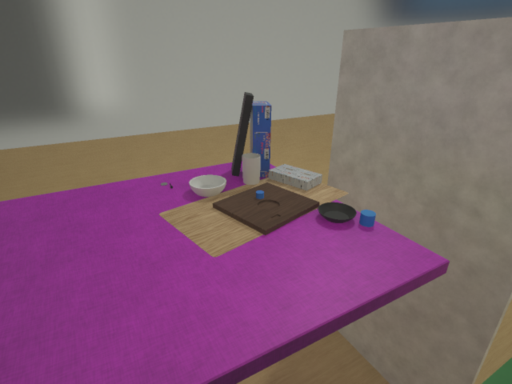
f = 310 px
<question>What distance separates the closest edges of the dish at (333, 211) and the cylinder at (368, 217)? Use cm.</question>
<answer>0.8 centimetres.</answer>
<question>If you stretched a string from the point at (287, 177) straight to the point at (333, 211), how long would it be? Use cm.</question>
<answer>18.4 centimetres.</answer>
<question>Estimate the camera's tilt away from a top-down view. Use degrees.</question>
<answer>66°.</answer>
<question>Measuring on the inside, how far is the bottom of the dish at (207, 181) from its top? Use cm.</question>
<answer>2.2 centimetres.</answer>
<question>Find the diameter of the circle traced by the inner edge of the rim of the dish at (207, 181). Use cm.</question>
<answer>8.4 centimetres.</answer>
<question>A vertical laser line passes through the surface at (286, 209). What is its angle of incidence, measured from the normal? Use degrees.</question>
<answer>0°.</answer>
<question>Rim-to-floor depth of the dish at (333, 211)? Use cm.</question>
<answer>1.6 centimetres.</answer>
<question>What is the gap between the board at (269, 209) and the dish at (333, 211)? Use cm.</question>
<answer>1.7 centimetres.</answer>
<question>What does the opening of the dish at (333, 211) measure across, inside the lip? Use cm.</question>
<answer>7.9 centimetres.</answer>
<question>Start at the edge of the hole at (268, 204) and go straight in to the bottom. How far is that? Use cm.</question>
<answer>0.5 centimetres.</answer>
